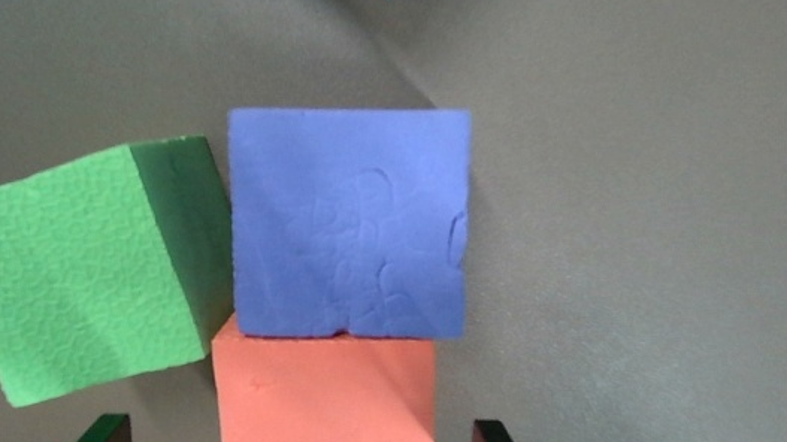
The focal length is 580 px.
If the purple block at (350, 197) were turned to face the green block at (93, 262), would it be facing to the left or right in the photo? Left.
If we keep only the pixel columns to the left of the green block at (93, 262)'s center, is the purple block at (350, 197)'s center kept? No.
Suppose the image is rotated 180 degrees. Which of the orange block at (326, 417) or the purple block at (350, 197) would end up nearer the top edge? The orange block.
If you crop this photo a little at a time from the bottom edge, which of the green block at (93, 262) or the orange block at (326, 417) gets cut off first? The orange block.
